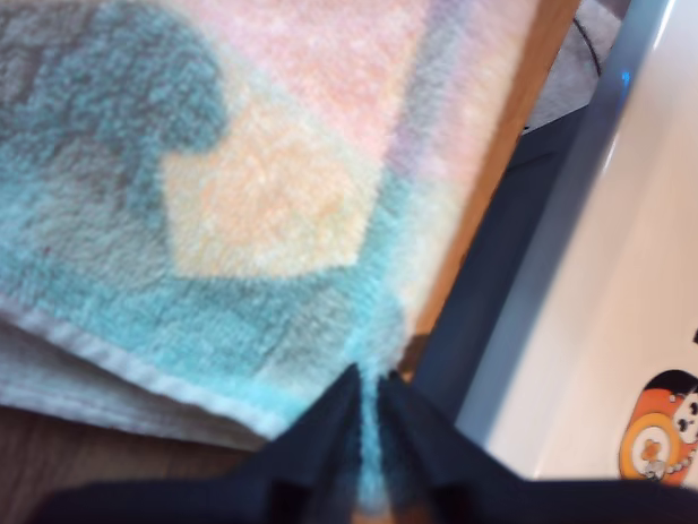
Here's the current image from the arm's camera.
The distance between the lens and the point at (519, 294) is 7.1 inches.
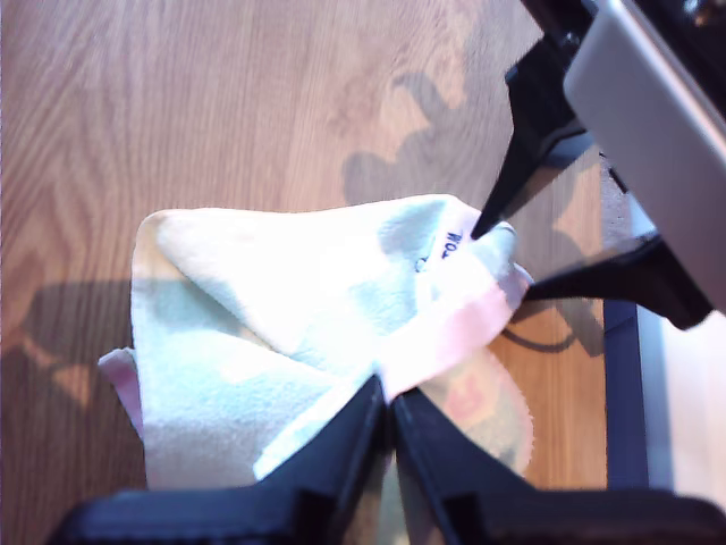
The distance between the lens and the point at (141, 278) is 9.3 inches.
